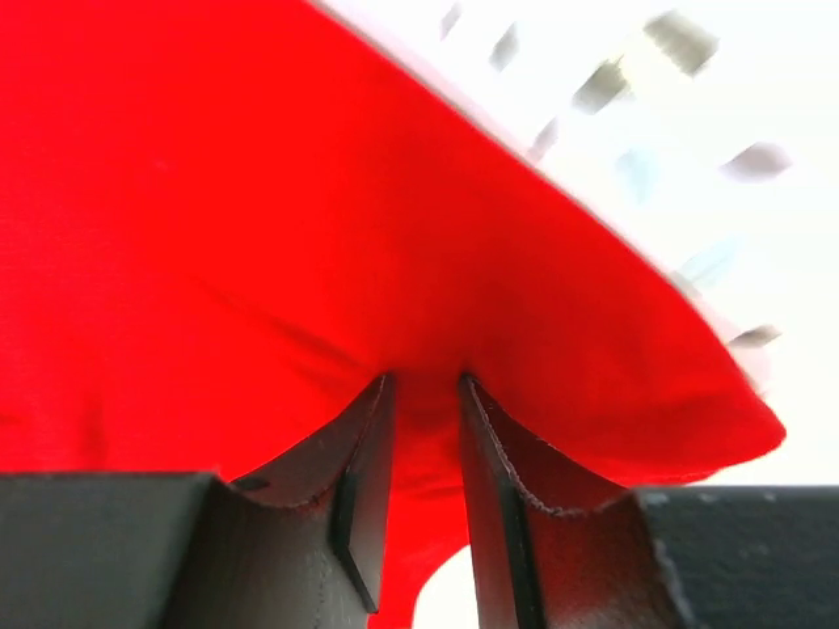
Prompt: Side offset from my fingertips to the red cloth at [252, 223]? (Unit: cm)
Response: Left by 4.3 cm

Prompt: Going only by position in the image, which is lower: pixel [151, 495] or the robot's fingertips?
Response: Pixel [151, 495]

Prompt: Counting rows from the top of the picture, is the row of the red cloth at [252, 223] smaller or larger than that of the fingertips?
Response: Smaller

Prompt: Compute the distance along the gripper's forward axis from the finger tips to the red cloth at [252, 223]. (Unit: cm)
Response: Roughly 1.9 cm

